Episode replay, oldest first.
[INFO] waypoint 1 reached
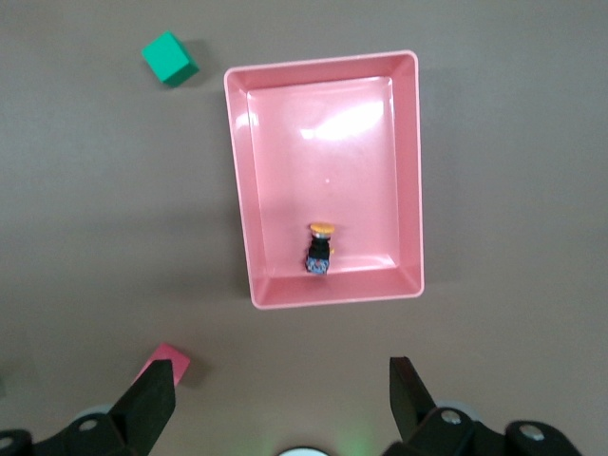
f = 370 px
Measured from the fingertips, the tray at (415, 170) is 15.1 inches away.
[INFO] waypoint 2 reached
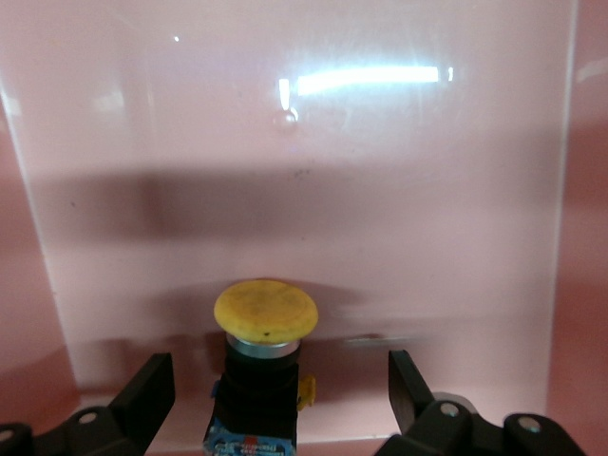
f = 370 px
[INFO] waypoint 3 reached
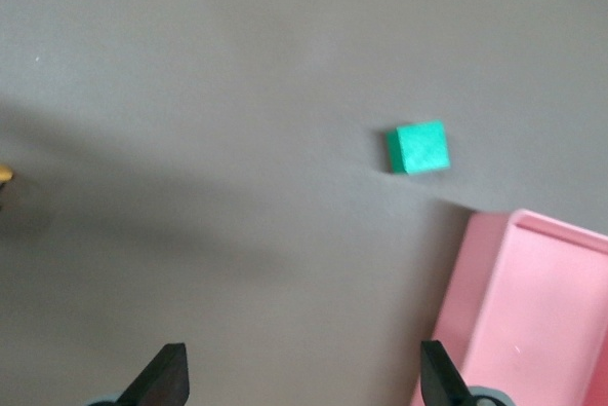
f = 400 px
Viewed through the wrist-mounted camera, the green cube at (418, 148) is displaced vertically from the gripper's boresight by 3.4 inches up.
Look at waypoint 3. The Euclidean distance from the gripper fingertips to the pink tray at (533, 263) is 16.4 inches.
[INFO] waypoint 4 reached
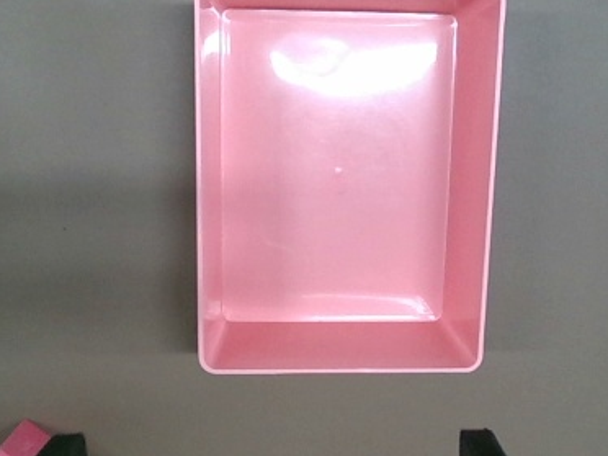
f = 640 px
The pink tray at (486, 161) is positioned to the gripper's right.
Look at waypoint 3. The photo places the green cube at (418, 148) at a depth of 16.3 inches.
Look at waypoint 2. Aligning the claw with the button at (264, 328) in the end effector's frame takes 0.2 inches to the left and 1.0 inches up.
